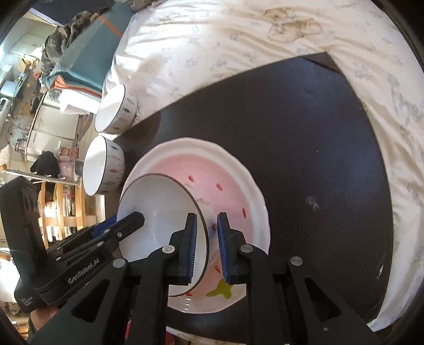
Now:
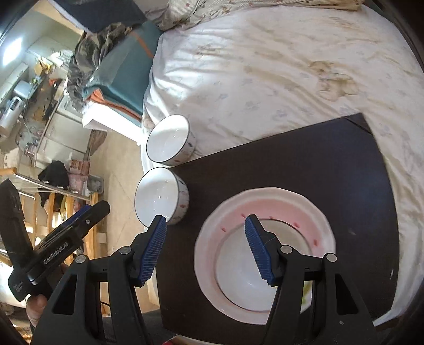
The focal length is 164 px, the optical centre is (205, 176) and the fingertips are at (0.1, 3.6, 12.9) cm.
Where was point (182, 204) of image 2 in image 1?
[112, 169]
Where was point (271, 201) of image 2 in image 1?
[192, 158]
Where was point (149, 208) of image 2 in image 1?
[96, 178]
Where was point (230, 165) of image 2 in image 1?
[161, 125]
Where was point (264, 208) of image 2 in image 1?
[183, 166]
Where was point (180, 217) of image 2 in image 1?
[114, 182]
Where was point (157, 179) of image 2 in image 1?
[102, 150]
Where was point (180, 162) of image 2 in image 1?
[121, 129]
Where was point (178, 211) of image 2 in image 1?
[108, 176]
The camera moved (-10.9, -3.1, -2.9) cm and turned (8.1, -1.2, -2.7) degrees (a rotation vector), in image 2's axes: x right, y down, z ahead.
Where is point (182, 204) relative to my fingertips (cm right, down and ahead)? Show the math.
Match in image 1: (112, 169)
Lens distortion: too large to triangulate
Depth by eye: about 26.7 cm
Right of the camera: about -3.9 cm
Down from the camera: about 4.7 cm
From the fingertips = (right, down, depth) - fingertips = (-3.9, 4.7, 26.7) - (0.1, 3.6, 12.9) = (-4.0, 1.1, 13.8) cm
If I closed now, would that point be between the fingertips? no
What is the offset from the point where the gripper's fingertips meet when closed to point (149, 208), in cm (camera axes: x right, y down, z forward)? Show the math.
Match in image 1: (96, 178)
Lens distortion: too large to triangulate
Depth by eye: about 31.8 cm
Right of the camera: about -11.5 cm
Down from the camera: about 6.4 cm
From the fingertips = (right, down, depth) - fingertips = (-11.5, 6.4, 31.8) - (0.1, 3.6, 12.9) = (-11.6, 2.8, 18.9) cm
If I closed now, would that point be between the fingertips? no
